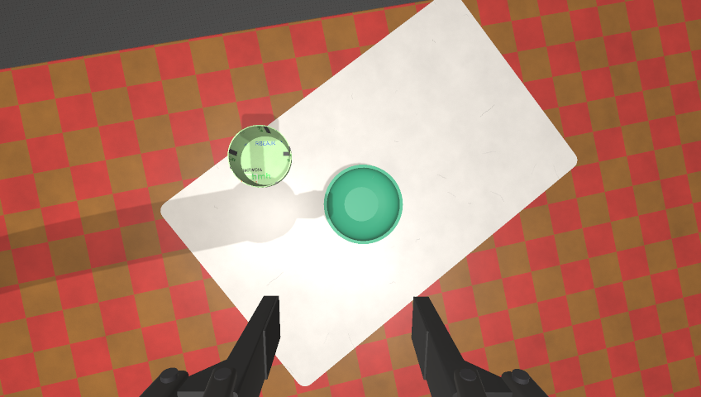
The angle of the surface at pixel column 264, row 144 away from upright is 90°.
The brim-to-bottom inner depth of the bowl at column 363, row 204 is 2.6 centimetres.
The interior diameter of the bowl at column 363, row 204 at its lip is 9.7 centimetres.
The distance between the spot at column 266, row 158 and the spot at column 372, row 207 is 15.9 centimetres.
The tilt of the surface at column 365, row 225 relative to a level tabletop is 23°.
